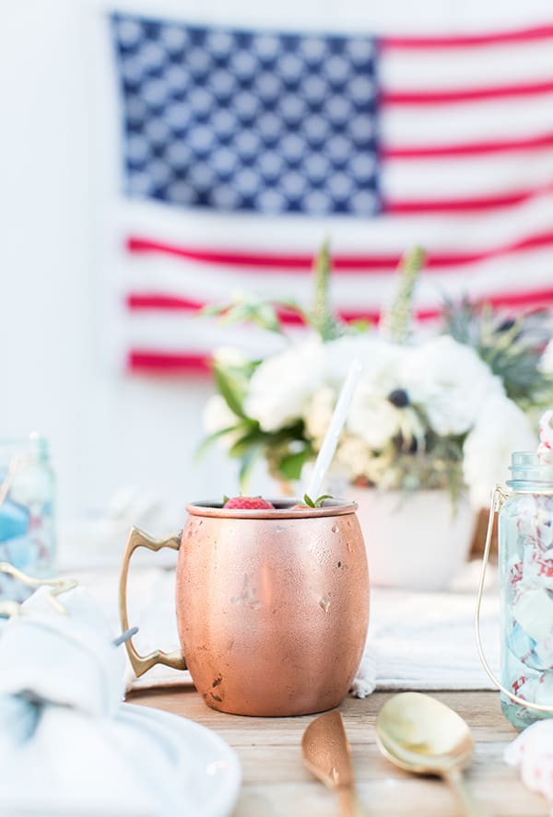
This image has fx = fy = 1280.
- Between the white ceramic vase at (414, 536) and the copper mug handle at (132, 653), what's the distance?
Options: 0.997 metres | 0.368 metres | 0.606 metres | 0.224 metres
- 0.368 metres
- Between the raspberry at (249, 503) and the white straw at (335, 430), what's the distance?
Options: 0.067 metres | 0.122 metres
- 0.067 metres
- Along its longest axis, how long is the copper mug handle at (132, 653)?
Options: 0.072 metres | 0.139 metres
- 0.072 metres
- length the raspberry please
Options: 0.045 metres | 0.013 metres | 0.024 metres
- 0.024 metres
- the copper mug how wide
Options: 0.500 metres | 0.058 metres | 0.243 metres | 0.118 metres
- 0.118 metres
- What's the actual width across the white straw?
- 0.007 metres
